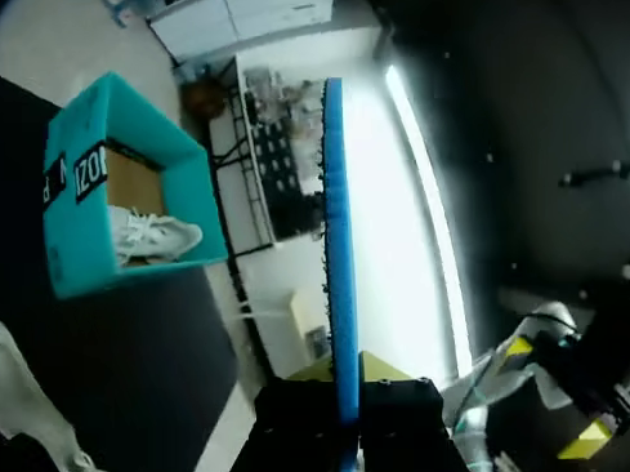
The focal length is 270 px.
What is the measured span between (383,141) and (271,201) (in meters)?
1.586

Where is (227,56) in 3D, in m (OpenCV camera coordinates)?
(-1.099, -2.097, 2.578)

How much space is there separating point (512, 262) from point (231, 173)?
3.515 meters

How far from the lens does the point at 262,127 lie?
2749mm

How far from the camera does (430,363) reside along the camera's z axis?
3.024 meters

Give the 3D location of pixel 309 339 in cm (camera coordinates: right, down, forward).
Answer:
(-7.4, 110.0, 275.7)

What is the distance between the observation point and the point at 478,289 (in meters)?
2.723

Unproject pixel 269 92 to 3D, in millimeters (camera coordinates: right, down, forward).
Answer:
(-607, -1779, 3029)

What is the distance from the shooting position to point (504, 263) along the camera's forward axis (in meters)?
2.706

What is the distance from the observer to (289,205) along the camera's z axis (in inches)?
107.02

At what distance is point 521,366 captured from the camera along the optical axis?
0.159m

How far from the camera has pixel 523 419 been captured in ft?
7.580

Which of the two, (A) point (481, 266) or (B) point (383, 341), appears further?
(B) point (383, 341)

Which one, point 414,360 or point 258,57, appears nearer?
point 258,57

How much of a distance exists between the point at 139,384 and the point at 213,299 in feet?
1.517

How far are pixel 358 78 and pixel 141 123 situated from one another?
353.5 centimetres

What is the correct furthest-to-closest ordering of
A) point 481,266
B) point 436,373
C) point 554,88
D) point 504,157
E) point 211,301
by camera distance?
point 436,373, point 481,266, point 504,157, point 554,88, point 211,301

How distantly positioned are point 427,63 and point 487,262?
2625 mm

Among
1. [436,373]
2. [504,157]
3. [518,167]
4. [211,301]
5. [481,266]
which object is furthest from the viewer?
[436,373]

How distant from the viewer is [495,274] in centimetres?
273.1

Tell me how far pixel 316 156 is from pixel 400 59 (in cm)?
170.2

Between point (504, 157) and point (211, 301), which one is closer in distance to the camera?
point (211, 301)

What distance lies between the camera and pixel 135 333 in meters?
0.403
